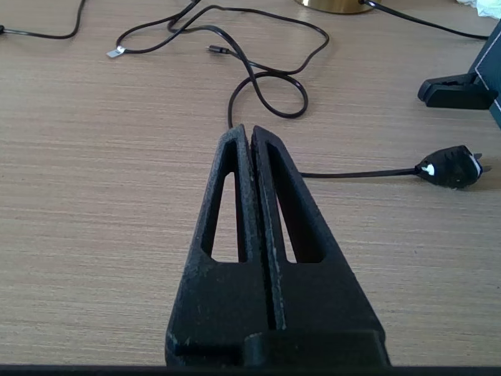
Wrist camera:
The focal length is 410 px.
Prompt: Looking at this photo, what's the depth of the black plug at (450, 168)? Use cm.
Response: 30.6 centimetres

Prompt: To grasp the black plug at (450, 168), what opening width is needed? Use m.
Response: 0.031 metres

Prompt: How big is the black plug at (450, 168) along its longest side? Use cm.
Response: 5.0 centimetres

